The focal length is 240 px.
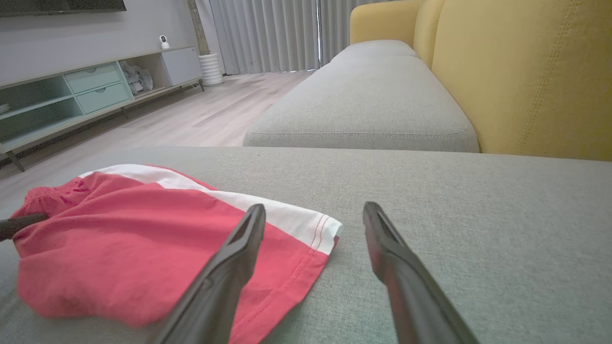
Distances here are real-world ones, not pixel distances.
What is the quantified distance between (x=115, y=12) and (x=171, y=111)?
1.087m

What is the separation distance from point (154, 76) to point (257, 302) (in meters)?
3.143

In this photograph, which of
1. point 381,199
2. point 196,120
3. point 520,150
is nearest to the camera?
point 381,199

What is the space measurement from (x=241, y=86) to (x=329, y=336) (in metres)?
3.380

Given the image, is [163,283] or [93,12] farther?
[93,12]

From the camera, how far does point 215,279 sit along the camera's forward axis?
68 mm

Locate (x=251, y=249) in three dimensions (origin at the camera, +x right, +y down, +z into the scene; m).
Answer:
(-0.019, 0.027, 0.084)

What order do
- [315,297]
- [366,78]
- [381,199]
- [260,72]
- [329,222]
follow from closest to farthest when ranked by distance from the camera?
[315,297] < [329,222] < [381,199] < [366,78] < [260,72]

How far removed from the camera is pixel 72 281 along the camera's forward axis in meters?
0.161

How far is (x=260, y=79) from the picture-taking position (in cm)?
345.3

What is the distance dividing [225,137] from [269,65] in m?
2.646

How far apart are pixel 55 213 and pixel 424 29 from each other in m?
1.881

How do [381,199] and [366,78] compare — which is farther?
[366,78]

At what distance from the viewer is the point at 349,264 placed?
17.7 cm

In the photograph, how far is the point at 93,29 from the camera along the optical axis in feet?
7.195

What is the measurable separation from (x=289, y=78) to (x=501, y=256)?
3.385 metres

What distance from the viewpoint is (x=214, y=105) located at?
2.405 meters

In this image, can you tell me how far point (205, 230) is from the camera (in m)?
0.196

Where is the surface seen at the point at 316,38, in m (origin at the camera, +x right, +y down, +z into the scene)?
(0.142, -1.834, 3.492)

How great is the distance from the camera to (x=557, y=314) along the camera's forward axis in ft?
0.423

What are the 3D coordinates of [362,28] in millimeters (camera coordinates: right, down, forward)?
(554, -1402, 2481)

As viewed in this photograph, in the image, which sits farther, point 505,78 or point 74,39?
point 74,39

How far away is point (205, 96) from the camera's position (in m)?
2.853
